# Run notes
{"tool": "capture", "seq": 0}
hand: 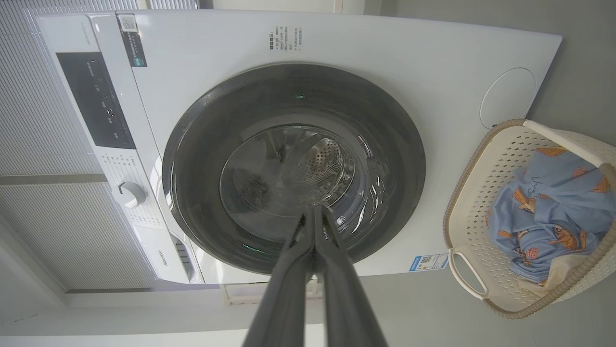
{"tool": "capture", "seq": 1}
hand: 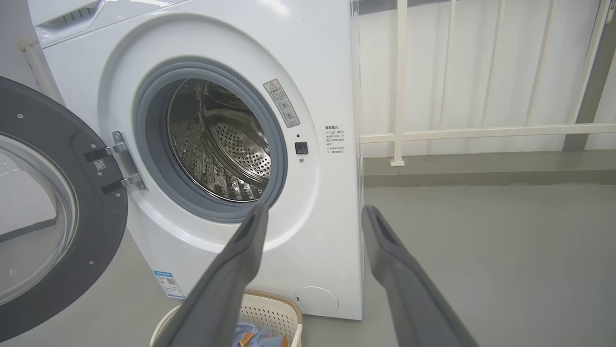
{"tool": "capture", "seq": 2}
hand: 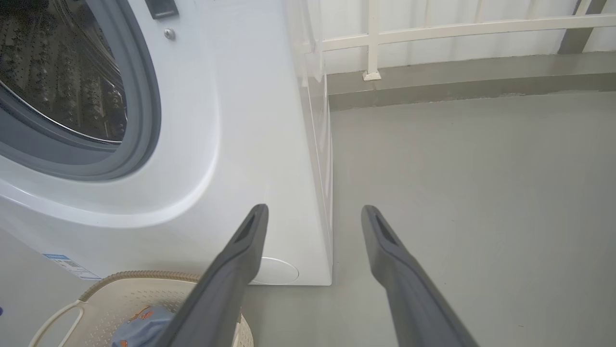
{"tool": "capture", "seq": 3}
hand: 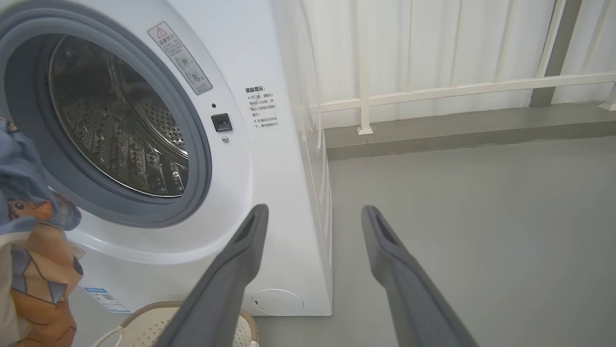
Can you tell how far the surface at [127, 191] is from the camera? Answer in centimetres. 43.3
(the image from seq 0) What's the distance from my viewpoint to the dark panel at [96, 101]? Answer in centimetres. 34.4
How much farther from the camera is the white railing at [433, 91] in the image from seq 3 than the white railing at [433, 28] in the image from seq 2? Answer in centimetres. 16.1
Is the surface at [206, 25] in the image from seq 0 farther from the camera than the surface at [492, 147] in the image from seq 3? no
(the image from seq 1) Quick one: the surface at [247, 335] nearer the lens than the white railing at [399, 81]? yes
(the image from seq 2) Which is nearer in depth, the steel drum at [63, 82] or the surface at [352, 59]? steel drum at [63, 82]
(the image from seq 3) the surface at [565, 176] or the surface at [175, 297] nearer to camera surface at [175, 297]
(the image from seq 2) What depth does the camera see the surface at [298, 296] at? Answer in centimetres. 42.2
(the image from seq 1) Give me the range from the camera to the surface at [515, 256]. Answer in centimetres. 65.3
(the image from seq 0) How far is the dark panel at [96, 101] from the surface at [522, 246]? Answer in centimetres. 70.6
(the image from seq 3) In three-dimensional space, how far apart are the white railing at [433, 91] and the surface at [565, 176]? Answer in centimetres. 51.1
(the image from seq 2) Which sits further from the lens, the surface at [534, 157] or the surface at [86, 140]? surface at [534, 157]
